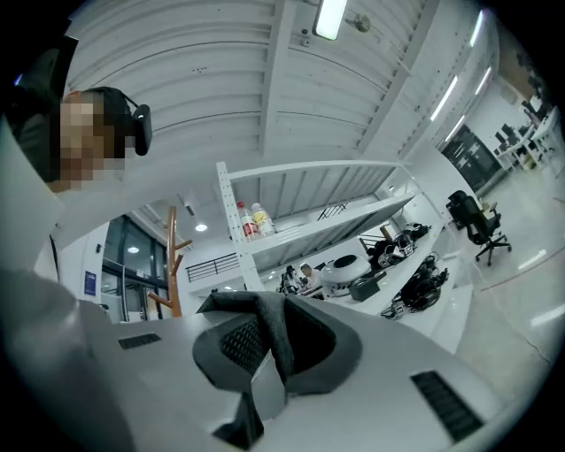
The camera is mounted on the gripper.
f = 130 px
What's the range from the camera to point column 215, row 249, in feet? 20.3
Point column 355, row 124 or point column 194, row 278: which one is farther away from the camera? point column 194, row 278
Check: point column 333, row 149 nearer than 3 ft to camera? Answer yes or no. no
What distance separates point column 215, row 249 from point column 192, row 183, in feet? 17.4
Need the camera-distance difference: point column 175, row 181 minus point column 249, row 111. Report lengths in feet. 0.8
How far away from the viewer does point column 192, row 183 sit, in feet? 5.5
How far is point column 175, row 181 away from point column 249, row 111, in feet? 4.3
